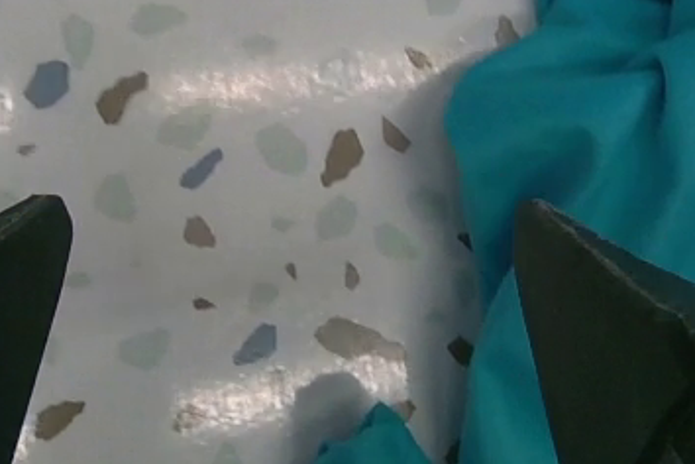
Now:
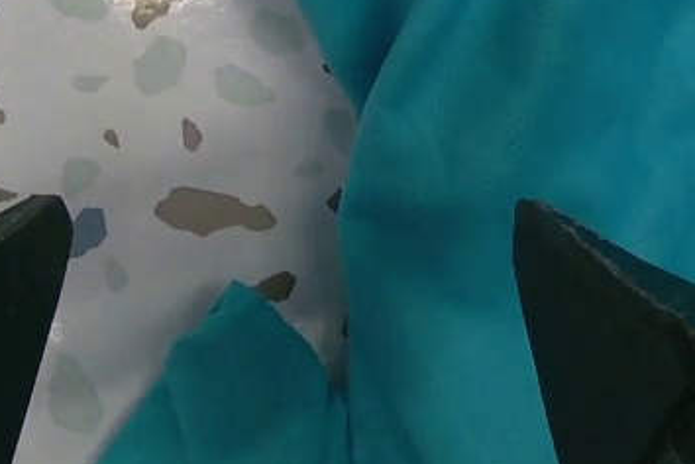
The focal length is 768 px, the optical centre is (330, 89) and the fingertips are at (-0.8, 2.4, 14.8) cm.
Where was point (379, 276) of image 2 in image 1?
[492, 415]
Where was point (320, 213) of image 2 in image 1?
[440, 354]
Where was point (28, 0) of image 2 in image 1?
[246, 154]
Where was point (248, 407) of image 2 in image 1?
out of view
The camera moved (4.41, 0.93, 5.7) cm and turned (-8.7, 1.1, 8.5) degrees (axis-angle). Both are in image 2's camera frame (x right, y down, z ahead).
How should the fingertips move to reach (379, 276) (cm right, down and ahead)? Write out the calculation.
In image 1: (492, 415)
Lens distortion: small
With the camera's turn undone = (492, 415) rotated by (8.7, -1.1, -8.5) degrees = (505, 260)
Shift in x = 505 - 379 = 126 px
Pixels from centre = 505 - 330 = 175 px
Depth = (focal length * move right - pixels from centre * move ahead) / shift = (768 * 4.41 - 175 * 5.7) / 126 = (3386.88 - 997.5) / 126 = 2389.38 / 126 = 19.0 cm
Right of the camera = (x - centre x) * depth / focal length = (379 - 330) * 19.0 / 768 = 1.2 cm
Down from the camera = (y - centre y) * depth / focal length = (276 - 89) * 19.0 / 768 = 4.6 cm
Offset = (right, down, depth) - fingertips = (1.2, 4.6, 19.0) - (-0.8, 2.4, 14.8) = (2.0, 2.2, 4.2) cm
If I closed now, would that point be between the fingertips? no
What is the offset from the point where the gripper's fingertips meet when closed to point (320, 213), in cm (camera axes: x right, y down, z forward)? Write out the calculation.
In image 1: (440, 354)
Lens distortion: small
With the camera's turn undone = (440, 354) rotated by (8.7, -1.1, -8.5) degrees = (449, 212)
Shift in x = 449 - 320 = 129 px
Pixels from centre = 449 - 330 = 119 px
Depth = (focal length * move right - pixels from centre * move ahead) / shift = (768 * 4.41 - 119 * 5.7) / 129 = (3386.88 - 678.3) / 129 = 2708.58 / 129 = 21.0 cm
Right of the camera = (x - centre x) * depth / focal length = (320 - 330) * 21.0 / 768 = -0.3 cm
Down from the camera = (y - centre y) * depth / focal length = (213 - 89) * 21.0 / 768 = 3.4 cm
Offset = (right, down, depth) - fingertips = (-0.3, 3.4, 21.0) - (-0.8, 2.4, 14.8) = (0.5, 1.0, 6.2) cm
If I closed now, would that point be between the fingertips? no
